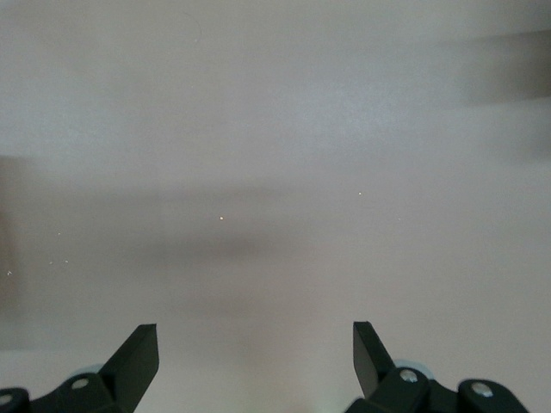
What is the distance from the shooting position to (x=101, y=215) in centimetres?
61.1

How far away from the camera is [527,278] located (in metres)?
0.58

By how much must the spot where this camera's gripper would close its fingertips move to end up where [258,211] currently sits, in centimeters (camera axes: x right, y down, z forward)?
(-2.3, -5.4, 42.7)

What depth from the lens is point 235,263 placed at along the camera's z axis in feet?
2.01

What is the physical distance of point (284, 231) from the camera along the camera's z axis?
1.951ft

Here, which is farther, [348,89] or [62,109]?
[62,109]

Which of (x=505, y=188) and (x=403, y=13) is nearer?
(x=403, y=13)

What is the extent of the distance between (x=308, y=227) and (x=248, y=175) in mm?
139

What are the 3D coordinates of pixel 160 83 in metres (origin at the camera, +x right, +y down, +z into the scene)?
(-0.197, -0.209, 0.557)

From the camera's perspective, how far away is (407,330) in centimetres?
61.7

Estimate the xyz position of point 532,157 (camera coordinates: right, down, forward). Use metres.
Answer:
(0.418, -0.083, 0.541)

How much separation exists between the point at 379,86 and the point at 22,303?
2.581 ft

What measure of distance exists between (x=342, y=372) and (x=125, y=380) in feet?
2.00

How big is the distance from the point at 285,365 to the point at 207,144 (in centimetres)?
44.6

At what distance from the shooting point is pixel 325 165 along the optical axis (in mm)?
567

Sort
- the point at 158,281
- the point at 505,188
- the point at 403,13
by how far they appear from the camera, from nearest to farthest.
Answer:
the point at 403,13, the point at 505,188, the point at 158,281

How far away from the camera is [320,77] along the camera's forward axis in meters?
0.54

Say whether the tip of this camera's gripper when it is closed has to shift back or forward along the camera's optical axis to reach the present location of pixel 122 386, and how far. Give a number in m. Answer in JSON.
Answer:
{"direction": "back", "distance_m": 0.045}

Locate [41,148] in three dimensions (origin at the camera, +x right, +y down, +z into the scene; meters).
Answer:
(-0.423, -0.107, 0.592)

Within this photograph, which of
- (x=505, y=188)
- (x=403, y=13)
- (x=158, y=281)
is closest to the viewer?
(x=403, y=13)

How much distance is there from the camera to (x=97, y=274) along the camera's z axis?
635mm

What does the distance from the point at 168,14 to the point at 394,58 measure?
14.60 inches

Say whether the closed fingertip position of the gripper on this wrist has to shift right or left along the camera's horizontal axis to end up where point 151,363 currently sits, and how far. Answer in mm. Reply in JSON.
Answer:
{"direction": "left", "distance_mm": 46}

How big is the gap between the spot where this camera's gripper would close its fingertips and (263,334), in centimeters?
50.9

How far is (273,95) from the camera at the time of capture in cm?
54.9

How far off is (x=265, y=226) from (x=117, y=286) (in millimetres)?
313
